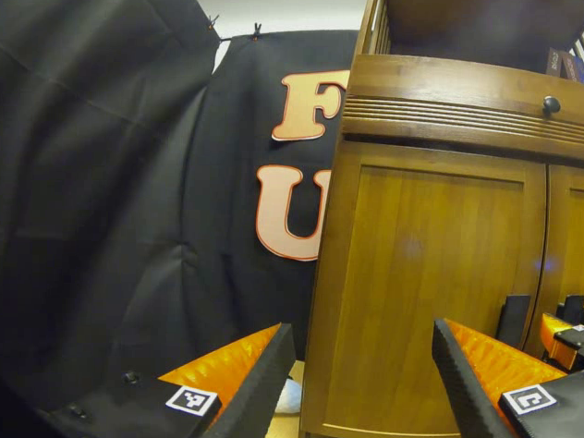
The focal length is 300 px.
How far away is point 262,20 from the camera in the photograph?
1.193 metres

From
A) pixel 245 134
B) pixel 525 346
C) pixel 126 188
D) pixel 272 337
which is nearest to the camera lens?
pixel 272 337

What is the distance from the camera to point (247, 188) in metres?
0.962

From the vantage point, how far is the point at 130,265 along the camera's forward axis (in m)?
0.812

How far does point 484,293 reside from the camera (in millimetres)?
287

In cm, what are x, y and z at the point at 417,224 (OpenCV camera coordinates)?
(14.4, 0.8, 32.1)

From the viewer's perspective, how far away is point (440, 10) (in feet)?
1.674

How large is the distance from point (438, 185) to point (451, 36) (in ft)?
2.179

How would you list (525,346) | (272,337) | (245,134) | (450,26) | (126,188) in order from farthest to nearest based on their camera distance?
(245,134)
(126,188)
(450,26)
(525,346)
(272,337)

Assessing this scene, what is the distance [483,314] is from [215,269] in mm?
838

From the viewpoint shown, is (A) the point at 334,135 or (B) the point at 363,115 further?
(A) the point at 334,135

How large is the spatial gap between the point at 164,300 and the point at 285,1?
5.520 ft

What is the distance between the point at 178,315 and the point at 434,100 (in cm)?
97.1

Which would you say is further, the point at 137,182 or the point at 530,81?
the point at 137,182

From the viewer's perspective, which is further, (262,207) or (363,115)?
(262,207)

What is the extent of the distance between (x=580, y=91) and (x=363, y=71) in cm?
34.0

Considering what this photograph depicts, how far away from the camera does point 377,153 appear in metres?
0.341

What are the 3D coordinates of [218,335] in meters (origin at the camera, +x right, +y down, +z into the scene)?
(-0.275, 0.460, 0.946)

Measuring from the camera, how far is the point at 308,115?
885mm

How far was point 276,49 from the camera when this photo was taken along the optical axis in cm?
101.8

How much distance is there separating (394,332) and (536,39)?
35.26 inches

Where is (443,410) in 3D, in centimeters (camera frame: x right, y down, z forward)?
(18.2, 31.1, 28.7)

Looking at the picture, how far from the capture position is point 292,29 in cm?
106.8
